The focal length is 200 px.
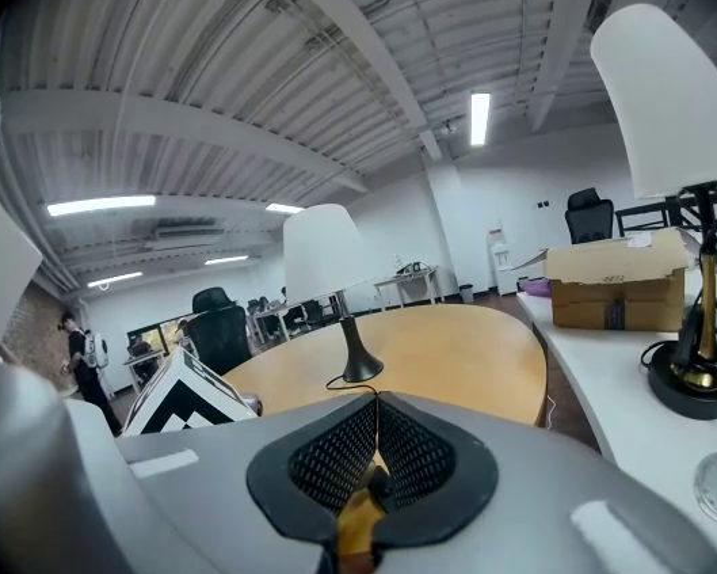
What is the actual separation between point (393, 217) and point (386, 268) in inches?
42.07

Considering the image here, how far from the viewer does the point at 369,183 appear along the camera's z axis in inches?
162.16

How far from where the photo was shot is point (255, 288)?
5.616m

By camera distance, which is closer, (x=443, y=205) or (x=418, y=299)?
(x=443, y=205)

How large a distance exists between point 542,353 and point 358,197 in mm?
4549

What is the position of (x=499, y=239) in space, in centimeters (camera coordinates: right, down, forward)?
(233.0, -80.7, 290.2)

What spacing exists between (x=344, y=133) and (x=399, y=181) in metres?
1.618

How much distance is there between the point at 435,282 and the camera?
3.909 m

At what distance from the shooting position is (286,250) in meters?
0.397

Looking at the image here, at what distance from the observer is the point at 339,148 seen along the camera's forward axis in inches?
115.55

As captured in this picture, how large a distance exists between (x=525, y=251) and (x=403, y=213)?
243.6 centimetres

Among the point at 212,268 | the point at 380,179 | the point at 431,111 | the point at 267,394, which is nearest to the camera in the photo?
the point at 267,394

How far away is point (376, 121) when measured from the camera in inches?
95.73

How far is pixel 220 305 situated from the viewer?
156.3 centimetres

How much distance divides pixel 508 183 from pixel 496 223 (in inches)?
30.70

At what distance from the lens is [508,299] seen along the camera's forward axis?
270.4cm

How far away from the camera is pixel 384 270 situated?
4.393 meters

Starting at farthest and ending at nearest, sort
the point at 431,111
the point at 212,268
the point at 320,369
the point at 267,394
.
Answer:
1. the point at 212,268
2. the point at 431,111
3. the point at 320,369
4. the point at 267,394

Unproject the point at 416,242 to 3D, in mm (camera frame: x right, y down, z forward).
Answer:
(1163, -907, 3941)

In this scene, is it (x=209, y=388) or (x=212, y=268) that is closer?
(x=209, y=388)

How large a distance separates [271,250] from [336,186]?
2.779 meters

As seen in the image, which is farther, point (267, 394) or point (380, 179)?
point (380, 179)

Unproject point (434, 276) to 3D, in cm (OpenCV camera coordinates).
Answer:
(151.5, -22.2, 390.1)
